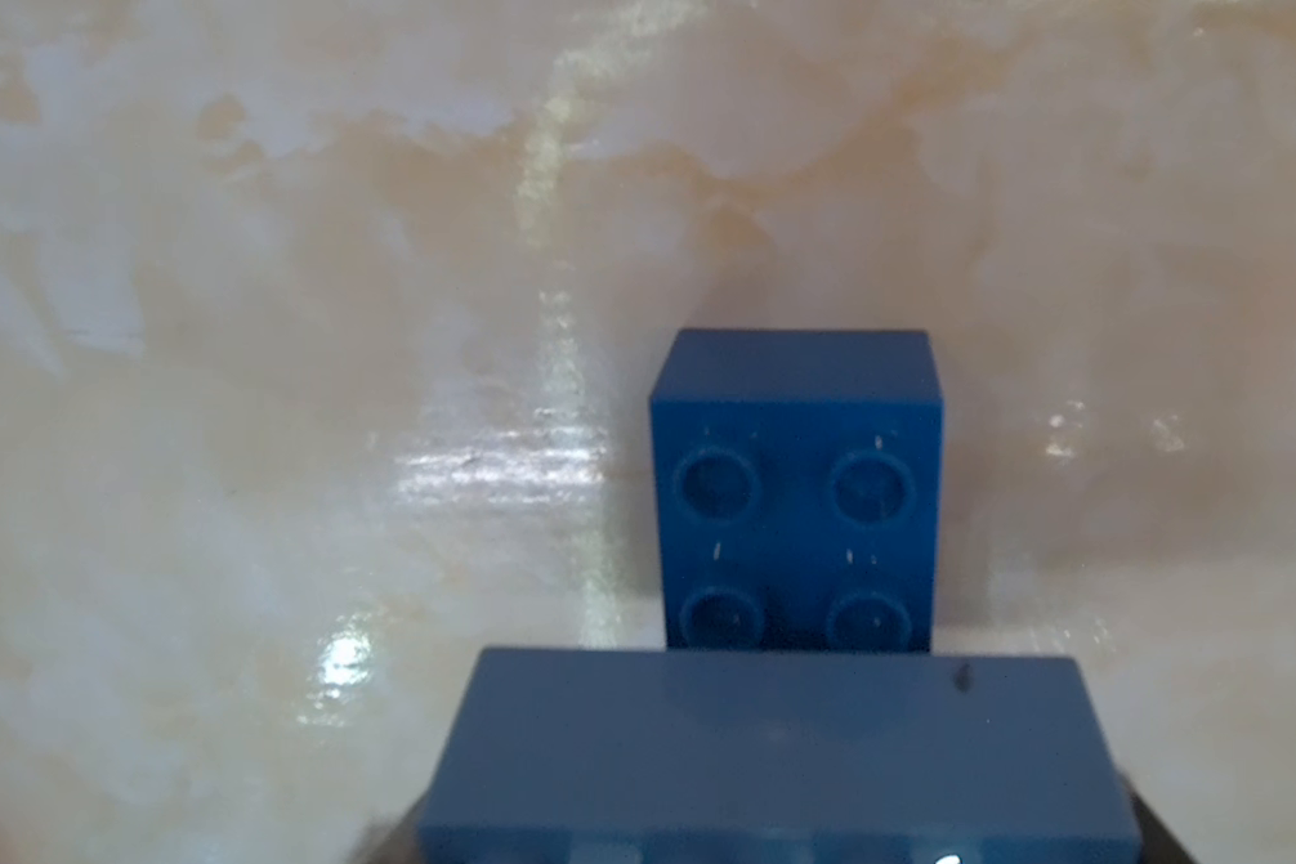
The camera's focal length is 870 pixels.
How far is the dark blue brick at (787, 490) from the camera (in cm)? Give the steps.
Actual size ≈ 3.1 cm
Edge pixels: (656, 489), (940, 492)
Size in the image = √((940 − 656)² + (492 − 489)²) = 284 px
Distance from the camera = focal length × actual size ÷ size in the image = 870 × 3.1 ÷ 284 = 9.5 cm
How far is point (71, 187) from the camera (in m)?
0.112
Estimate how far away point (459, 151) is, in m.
0.107
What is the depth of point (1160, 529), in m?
0.117
